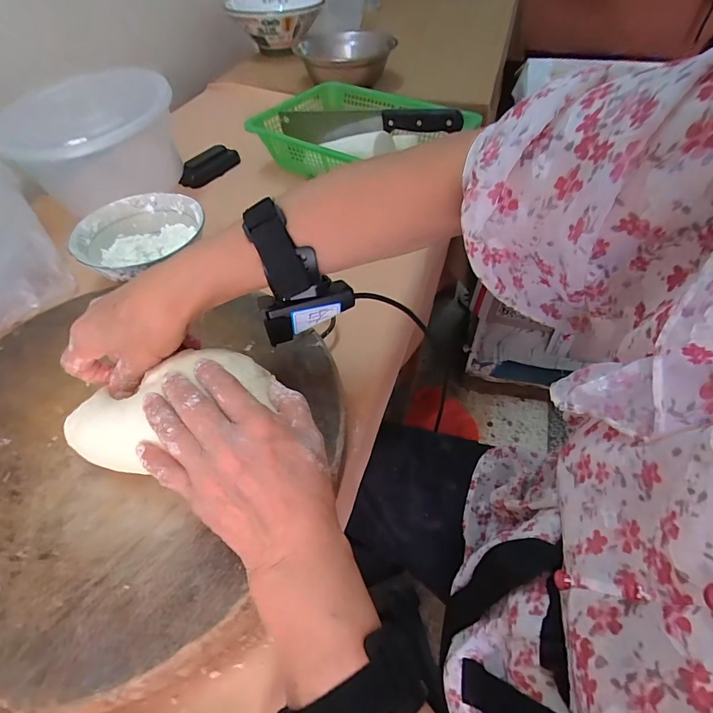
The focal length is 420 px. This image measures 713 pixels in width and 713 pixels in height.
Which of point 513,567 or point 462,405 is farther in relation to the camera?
point 462,405

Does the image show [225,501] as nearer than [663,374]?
No

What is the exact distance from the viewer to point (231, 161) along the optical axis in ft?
2.277

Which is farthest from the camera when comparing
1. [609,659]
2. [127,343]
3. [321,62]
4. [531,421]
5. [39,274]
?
[531,421]

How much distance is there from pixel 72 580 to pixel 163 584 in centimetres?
5.8

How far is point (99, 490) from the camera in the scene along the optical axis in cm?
30.2

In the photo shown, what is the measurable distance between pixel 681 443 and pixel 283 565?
194 mm

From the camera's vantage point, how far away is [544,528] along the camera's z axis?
0.325 m

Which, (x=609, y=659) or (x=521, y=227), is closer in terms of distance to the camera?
(x=609, y=659)

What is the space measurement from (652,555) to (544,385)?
1050 mm

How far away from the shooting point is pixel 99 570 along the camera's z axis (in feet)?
0.885

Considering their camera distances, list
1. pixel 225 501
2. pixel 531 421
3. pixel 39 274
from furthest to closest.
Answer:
pixel 531 421, pixel 39 274, pixel 225 501

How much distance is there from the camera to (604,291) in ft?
0.772

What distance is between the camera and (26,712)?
22.7cm

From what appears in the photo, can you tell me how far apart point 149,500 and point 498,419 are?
41.80 inches

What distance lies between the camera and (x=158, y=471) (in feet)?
0.838

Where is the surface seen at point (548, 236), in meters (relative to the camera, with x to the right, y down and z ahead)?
(0.105, -0.066, 0.230)

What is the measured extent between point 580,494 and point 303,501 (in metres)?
0.153

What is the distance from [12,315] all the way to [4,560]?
0.286 metres

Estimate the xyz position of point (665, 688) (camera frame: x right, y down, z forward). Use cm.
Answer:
(11.5, 12.4, 15.6)

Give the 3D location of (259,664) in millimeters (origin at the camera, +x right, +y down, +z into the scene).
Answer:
(-62, 196, 267)

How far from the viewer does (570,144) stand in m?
0.210

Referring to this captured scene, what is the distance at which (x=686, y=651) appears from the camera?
16.0 centimetres
